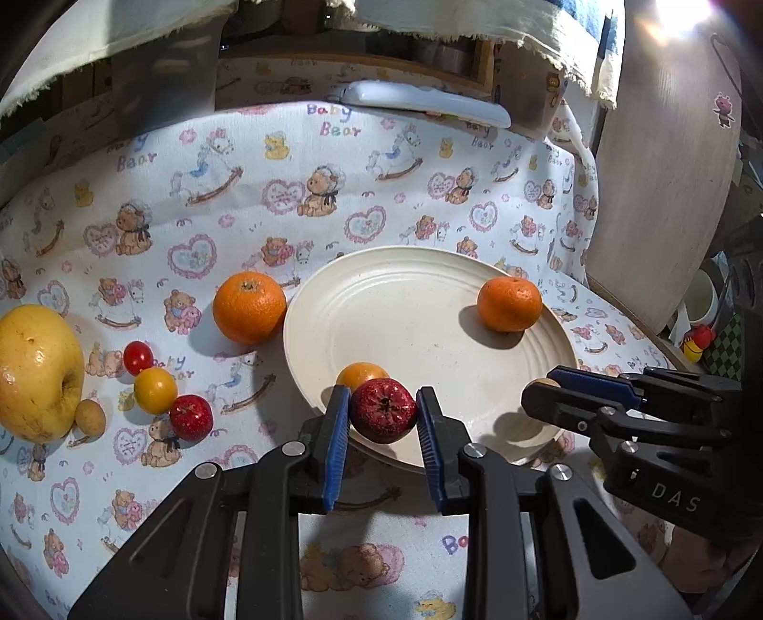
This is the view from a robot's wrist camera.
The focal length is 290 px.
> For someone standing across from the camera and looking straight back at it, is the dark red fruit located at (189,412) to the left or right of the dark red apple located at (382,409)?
Right.
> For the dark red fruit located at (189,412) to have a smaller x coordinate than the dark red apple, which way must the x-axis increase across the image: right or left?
Right.
